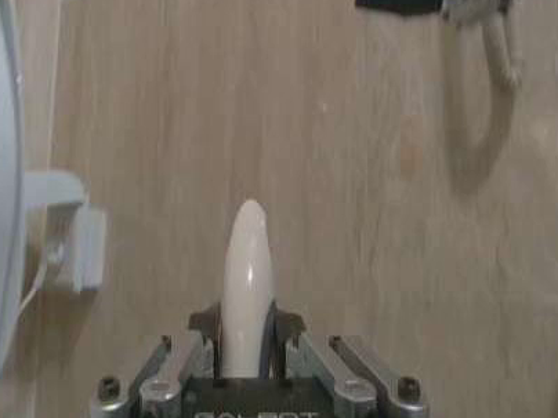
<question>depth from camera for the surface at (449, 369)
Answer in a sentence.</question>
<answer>The surface at (449, 369) lies at roughly 451 mm from the camera.</answer>
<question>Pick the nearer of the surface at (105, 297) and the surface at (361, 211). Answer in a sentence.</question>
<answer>From the camera's viewpoint, the closer of the surface at (105, 297) and the surface at (361, 211) is the surface at (361, 211).</answer>
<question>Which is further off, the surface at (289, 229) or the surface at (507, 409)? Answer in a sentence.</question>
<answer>Between the surface at (507, 409) and the surface at (289, 229), the one that lies farther from the camera is the surface at (289, 229).</answer>
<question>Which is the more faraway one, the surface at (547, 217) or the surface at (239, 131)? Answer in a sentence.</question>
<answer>Of the surface at (547, 217) and the surface at (239, 131), the more remote from the camera is the surface at (239, 131).</answer>
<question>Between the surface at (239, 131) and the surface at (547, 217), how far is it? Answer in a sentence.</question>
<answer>Taking depth into account, the surface at (547, 217) and the surface at (239, 131) are 340 mm apart.</answer>
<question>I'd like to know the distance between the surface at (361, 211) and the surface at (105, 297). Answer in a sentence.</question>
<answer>The surface at (361, 211) and the surface at (105, 297) are 390 mm apart.</answer>
